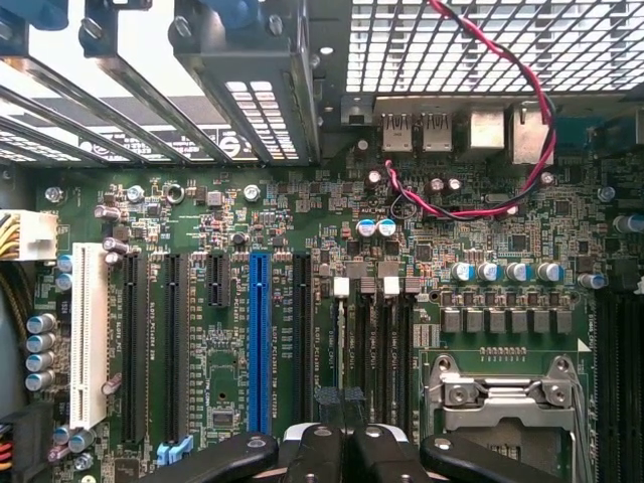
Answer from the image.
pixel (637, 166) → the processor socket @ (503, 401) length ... 0.131 m
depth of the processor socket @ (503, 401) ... 0.182 m
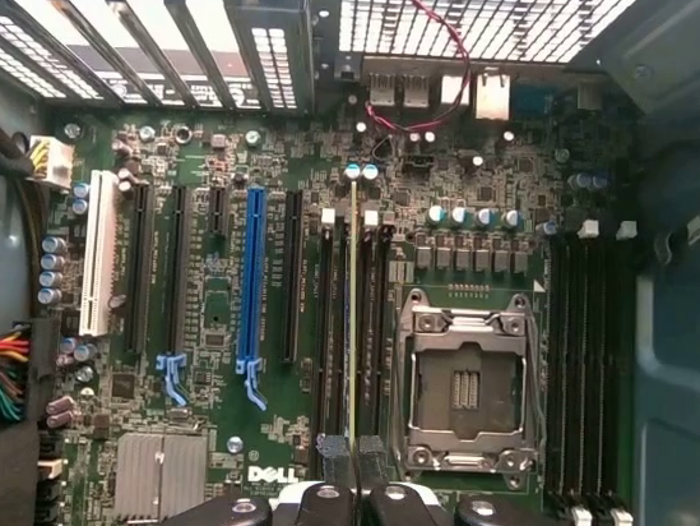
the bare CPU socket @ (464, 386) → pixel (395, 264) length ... 0.074 m
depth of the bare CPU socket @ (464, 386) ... 0.271 m
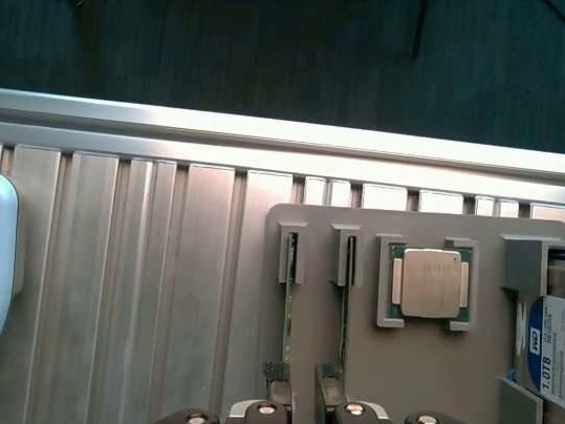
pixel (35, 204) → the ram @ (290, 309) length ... 0.186 m
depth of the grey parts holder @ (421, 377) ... 0.271 m
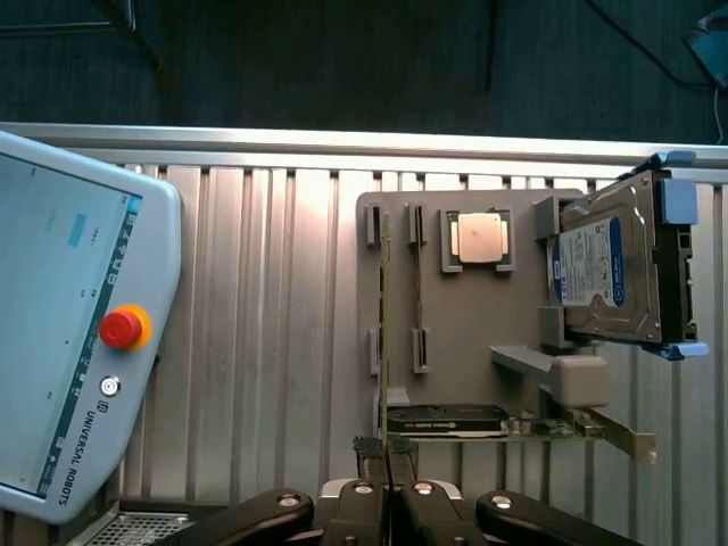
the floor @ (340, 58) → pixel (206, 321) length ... 1.101 m
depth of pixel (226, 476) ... 0.395 m
